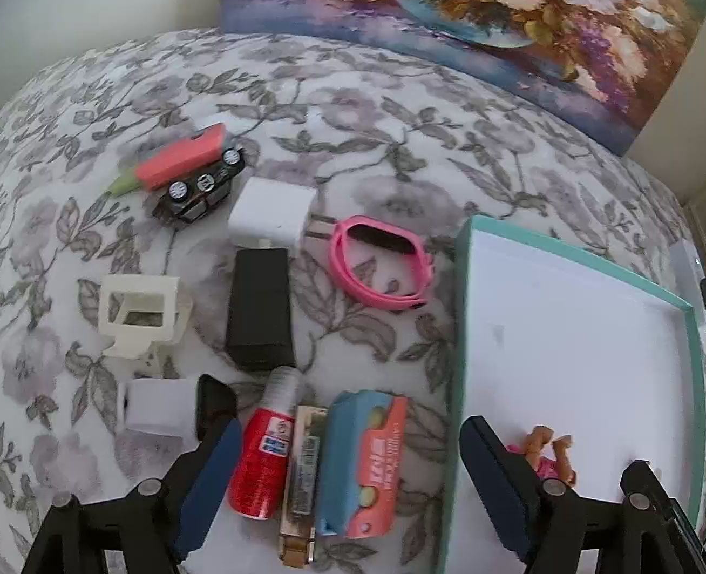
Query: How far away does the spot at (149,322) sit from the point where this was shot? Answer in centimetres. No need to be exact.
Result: 16
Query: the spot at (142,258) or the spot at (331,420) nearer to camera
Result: spot at (331,420)
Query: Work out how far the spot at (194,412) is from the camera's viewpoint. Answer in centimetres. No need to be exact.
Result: 11
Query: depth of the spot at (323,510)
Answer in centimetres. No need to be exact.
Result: 12
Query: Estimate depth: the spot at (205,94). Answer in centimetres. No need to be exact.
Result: 26
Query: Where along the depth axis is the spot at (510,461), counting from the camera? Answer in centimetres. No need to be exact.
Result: 7
